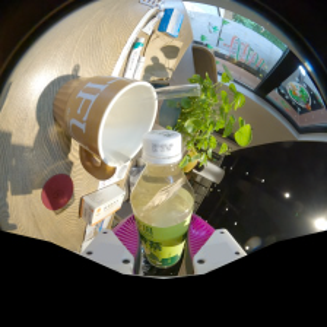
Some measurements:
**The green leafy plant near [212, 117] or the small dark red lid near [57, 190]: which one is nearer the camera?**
The small dark red lid, it seems.

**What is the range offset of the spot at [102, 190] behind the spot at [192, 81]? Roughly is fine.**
The spot at [102, 190] is 9 cm farther back.

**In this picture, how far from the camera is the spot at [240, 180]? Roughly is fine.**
Depth: 329 cm.

